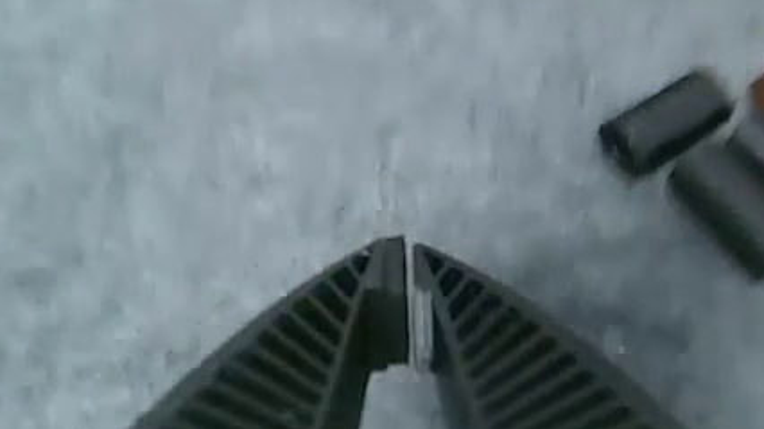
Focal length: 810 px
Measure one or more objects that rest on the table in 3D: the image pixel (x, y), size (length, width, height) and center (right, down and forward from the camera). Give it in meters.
1. black cylinder: [655, 131]; [0.034, 0.016, 0.017]; [0.077, -0.022, 0.213] m

